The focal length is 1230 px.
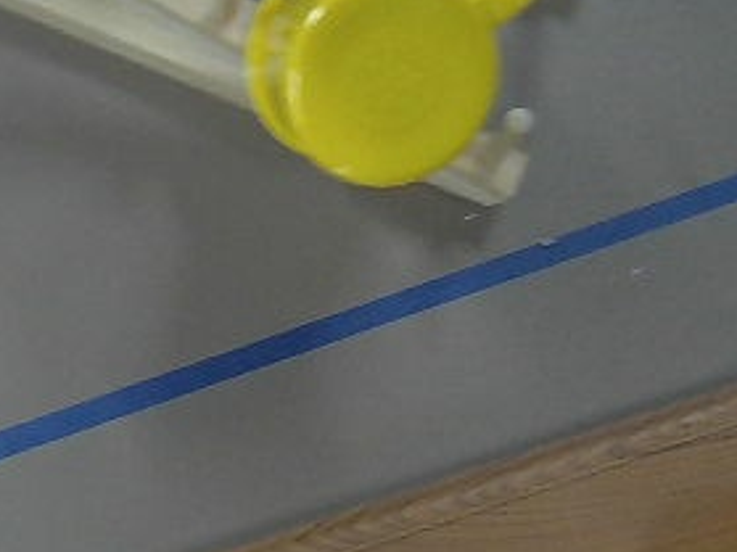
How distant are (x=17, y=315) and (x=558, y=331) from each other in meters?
0.204

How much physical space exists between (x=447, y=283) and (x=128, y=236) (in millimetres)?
123

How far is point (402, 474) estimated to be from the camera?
0.453m

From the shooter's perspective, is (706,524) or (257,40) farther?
(706,524)

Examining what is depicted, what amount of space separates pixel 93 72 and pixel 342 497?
18.8 centimetres

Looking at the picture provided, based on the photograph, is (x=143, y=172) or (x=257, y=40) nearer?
(x=257, y=40)

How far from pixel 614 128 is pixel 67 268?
221mm

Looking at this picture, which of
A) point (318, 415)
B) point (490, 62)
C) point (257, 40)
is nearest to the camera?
point (490, 62)

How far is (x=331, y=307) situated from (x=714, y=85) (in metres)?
0.181

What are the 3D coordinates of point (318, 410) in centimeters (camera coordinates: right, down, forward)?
(-1.9, 5.0, 45.3)

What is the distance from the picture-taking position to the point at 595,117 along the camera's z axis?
503 millimetres

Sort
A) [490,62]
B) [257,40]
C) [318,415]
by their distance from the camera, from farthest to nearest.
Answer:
[318,415], [257,40], [490,62]

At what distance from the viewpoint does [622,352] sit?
0.480m

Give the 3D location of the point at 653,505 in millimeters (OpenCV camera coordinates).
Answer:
(100, 82, 452)

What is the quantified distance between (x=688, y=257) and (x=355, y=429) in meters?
0.147

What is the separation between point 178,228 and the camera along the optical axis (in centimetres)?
46.1

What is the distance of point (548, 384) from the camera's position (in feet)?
1.547

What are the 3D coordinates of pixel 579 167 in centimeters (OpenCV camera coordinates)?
(8.1, -4.2, 49.6)

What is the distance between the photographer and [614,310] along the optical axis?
48.4cm

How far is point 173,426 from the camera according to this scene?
17.39 inches

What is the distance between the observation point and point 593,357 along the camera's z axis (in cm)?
47.7

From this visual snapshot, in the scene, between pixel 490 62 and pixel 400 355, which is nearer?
pixel 490 62

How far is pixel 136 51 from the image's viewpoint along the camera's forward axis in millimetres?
458
